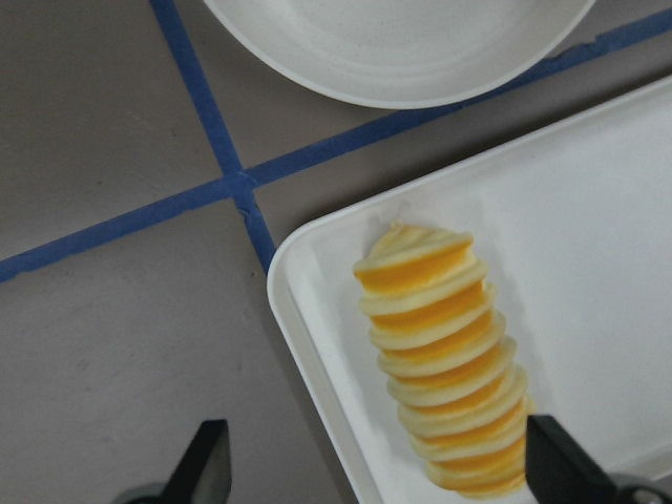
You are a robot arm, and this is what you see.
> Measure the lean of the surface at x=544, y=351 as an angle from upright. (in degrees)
About 89°.
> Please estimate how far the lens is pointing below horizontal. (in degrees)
About 75°.
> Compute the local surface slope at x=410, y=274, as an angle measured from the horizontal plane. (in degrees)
About 21°.
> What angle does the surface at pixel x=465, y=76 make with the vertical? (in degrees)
About 30°.
